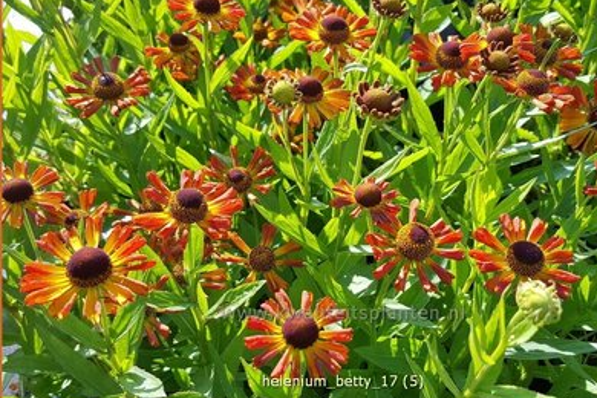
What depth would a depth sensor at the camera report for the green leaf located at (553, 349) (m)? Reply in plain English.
Roughly 0.599m.

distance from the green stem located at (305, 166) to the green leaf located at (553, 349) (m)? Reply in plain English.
I get 0.155m.

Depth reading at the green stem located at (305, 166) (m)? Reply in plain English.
Its depth is about 0.633m.

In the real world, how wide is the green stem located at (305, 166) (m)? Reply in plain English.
Around 0.003m across.

